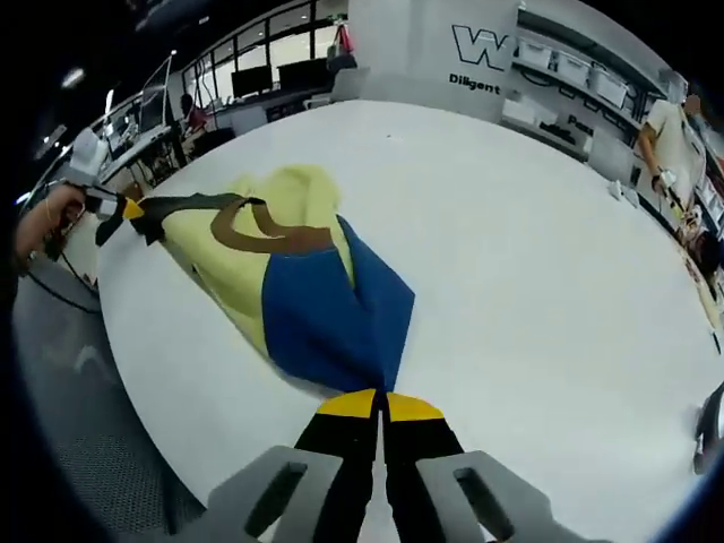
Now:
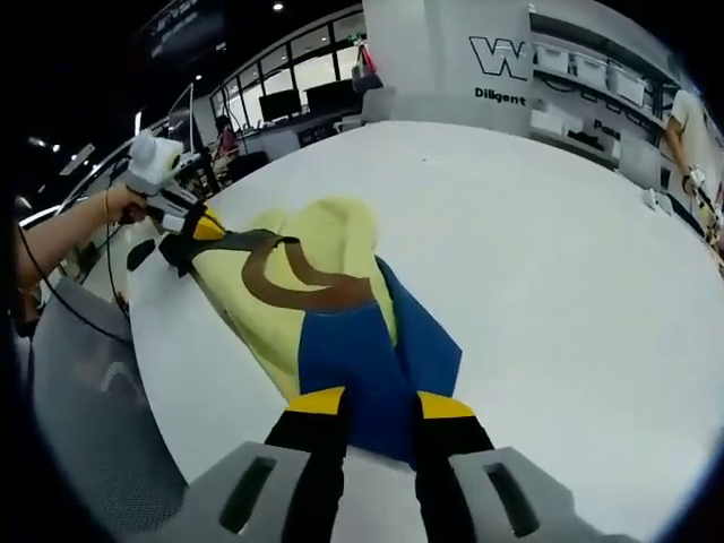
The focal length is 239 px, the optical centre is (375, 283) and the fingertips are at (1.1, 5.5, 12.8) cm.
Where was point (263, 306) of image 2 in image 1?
[230, 251]
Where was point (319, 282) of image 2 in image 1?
[283, 233]
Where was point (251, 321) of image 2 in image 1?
[218, 266]
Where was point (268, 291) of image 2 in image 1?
[235, 239]
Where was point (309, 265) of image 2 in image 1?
[274, 221]
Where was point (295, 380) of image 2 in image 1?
[260, 321]
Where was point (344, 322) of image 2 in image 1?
[306, 263]
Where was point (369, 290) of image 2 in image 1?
[329, 237]
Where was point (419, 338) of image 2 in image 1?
[373, 278]
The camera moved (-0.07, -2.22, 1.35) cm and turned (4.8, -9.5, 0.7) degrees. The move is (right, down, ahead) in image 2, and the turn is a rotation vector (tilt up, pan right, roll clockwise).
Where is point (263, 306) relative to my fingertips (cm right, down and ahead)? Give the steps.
Match in image 1: (230, 251)
Lens distortion: too large to triangulate
Depth ≈ 15.7 cm
Right of the camera ≈ -8.1 cm
Down from the camera ≈ 1.6 cm
Offset = (right, down, depth) - fingertips = (-8.1, 1.6, 15.7) - (1.1, 5.5, 12.8) = (-9.2, -3.9, 2.9) cm
Between the fingers? no
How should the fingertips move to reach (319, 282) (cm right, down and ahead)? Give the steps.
Match in image 1: (283, 233)
Lens distortion: too large to triangulate
Depth ≈ 17.7 cm
Right of the camera = (x - centre x) × depth / focal length = (319 - 375) × 17.7 / 239 = -4.1 cm
Down from the camera = (y - centre y) × depth / focal length = (282 - 283) × 17.7 / 239 = -0.1 cm
Offset = (right, down, depth) - fingertips = (-4.1, -0.1, 17.7) - (1.1, 5.5, 12.8) = (-5.2, -5.6, 4.9) cm
Between the fingers? no
